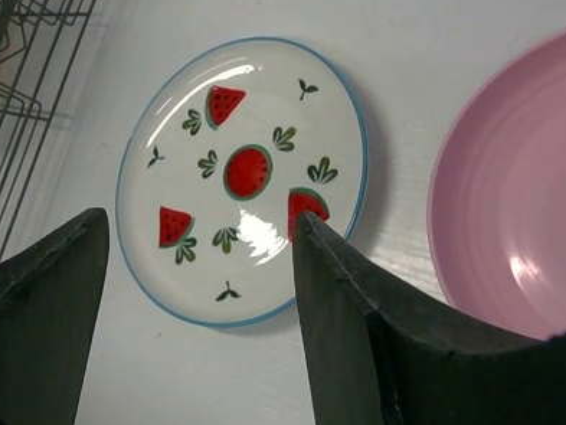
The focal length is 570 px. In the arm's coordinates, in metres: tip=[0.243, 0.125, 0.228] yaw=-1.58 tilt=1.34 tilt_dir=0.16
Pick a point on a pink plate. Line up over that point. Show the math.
Pink plate: pixel (547, 200)
Going straight down, the gripper lands at: (434, 313)
Gap right in the picture: about 0.067 m
Gap up in the picture: about 0.051 m
Picture right, in the arm's axes = (cos(yaw), sin(yaw)) = (cos(-1.58), sin(-1.58)) = (-0.009, -1.000)
Picture up, in the arm's axes = (-sin(yaw), cos(yaw)) = (1.000, -0.009)
Move = gap right * picture right + gap up * picture up = 0.067 * (-0.009, -1.000) + 0.051 * (1.000, -0.009) = (0.050, -0.067) m
New position = tip + move = (0.243, 0.125) + (0.050, -0.067) = (0.293, 0.058) m
Distance to move = sqrt(0.050^2 + (-0.067)^2) = 0.084 m
Lined up before moving (within 0.02 m)? 0.084 >= 0.02, so no
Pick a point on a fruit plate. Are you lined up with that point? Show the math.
Fruit plate: pixel (251, 140)
Going straight down, the gripper lands at: (434, 313)
Gap right in the picture: about -0.107 m
Gap up in the picture: about 0.127 m
Picture right, in the arm's axes = (cos(yaw), sin(yaw)) = (cos(-1.58), sin(-1.58)) = (-0.009, -1.000)
Picture up, in the arm's axes = (-sin(yaw), cos(yaw)) = (1.000, -0.009)
Move = gap right * picture right + gap up * picture up = -0.107 * (-0.009, -1.000) + 0.127 * (1.000, -0.009) = (0.128, 0.106) m
New position = tip + move = (0.243, 0.125) + (0.128, 0.106) = (0.371, 0.231) m
Distance to move = sqrt(0.128^2 + 0.106^2) = 0.166 m
Lined up (within 0.02 m)? 0.166 >= 0.02, so no
